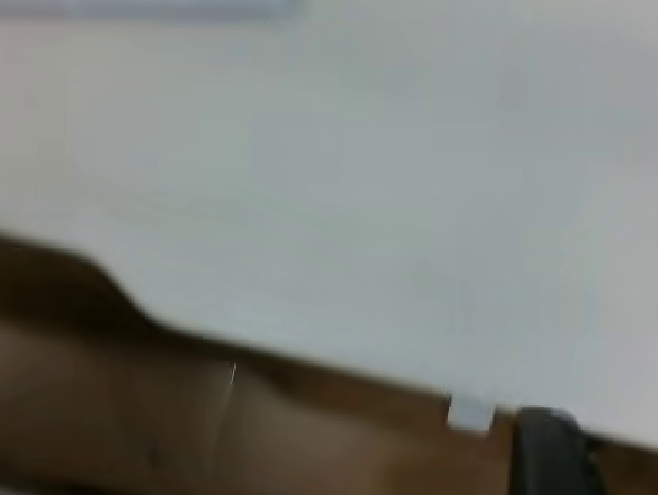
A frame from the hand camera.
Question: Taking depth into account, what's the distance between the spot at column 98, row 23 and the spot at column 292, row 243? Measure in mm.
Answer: 150 mm

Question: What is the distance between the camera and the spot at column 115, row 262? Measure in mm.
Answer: 454 mm

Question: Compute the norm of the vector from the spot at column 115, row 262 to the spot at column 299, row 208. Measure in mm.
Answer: 102 mm

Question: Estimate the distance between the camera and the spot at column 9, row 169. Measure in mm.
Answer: 454 mm

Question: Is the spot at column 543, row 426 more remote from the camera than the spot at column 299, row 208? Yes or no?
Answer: no

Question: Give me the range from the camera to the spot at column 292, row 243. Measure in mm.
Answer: 438 mm

